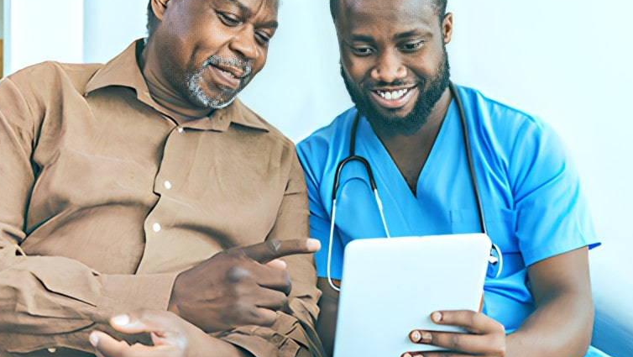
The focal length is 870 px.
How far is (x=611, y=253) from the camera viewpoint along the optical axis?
1.99 meters

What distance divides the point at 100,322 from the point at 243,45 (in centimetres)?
48

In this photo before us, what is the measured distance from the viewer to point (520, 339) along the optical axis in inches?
51.8

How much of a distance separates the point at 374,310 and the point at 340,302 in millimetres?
49

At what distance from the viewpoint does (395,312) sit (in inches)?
47.6

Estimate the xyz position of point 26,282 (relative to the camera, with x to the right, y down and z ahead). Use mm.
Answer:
(-404, 145, 1223)

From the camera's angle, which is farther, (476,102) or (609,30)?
(609,30)

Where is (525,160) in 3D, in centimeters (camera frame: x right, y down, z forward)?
(35, -3, 144)

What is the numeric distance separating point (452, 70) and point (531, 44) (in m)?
0.28

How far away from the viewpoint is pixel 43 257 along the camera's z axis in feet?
4.15

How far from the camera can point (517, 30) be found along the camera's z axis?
1824 mm

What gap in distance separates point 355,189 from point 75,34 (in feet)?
2.57

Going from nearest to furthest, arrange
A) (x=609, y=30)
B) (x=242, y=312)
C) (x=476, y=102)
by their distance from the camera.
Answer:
(x=242, y=312)
(x=476, y=102)
(x=609, y=30)

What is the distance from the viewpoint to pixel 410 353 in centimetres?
123

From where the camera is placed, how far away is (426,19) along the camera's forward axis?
1.42 meters

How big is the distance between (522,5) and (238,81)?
0.72m

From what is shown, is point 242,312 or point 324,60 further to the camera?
point 324,60

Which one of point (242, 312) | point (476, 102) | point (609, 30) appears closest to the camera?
point (242, 312)

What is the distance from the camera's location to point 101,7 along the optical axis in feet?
5.99

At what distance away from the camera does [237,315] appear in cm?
127

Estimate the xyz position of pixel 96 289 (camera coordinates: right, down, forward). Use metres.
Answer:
(-0.31, 0.16, 1.25)

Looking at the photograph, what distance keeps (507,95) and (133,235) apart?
2.87 ft

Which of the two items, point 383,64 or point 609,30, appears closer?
point 383,64
